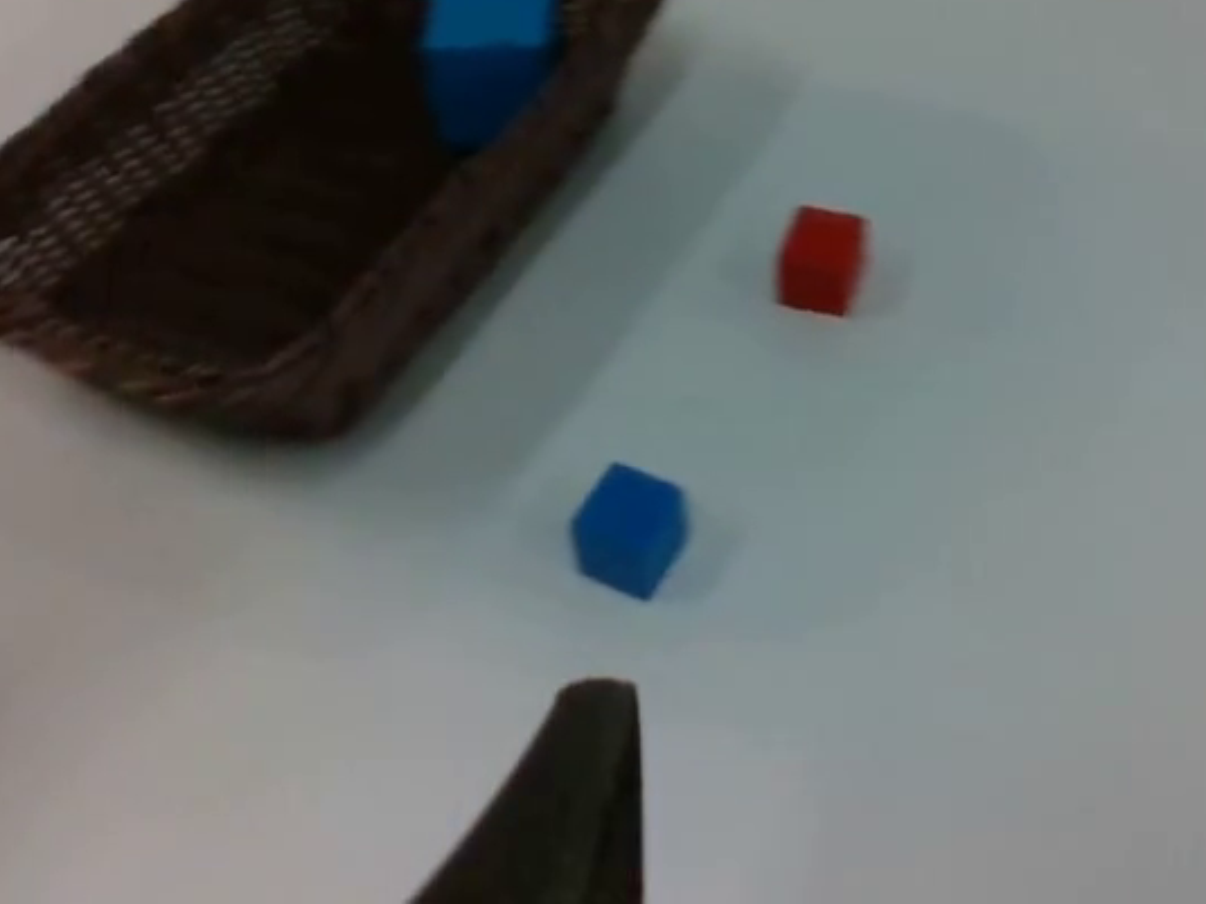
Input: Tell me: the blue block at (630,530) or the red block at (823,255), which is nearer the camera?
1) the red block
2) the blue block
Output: 2) the blue block
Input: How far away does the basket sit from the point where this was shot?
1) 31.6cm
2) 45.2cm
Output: 2) 45.2cm
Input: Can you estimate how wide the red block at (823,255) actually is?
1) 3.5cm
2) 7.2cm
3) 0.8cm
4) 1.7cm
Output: 1) 3.5cm
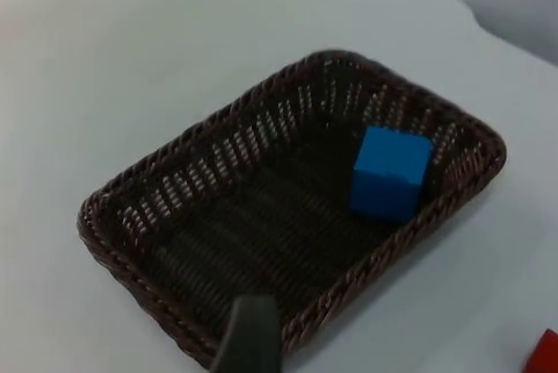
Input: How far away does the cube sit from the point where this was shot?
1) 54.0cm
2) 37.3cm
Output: 1) 54.0cm
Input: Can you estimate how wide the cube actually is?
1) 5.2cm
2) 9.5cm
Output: 1) 5.2cm
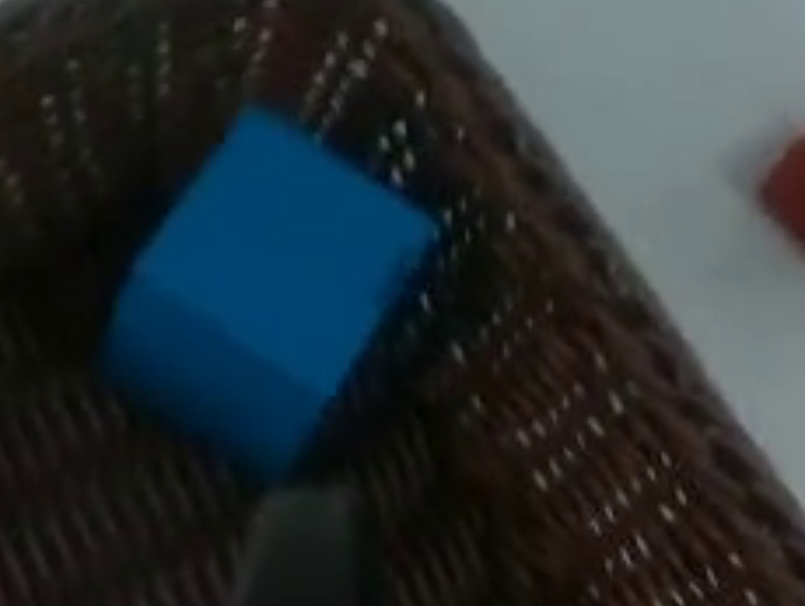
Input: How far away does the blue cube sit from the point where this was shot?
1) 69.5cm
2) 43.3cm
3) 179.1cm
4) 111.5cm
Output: 2) 43.3cm
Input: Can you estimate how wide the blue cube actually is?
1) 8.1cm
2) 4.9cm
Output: 2) 4.9cm
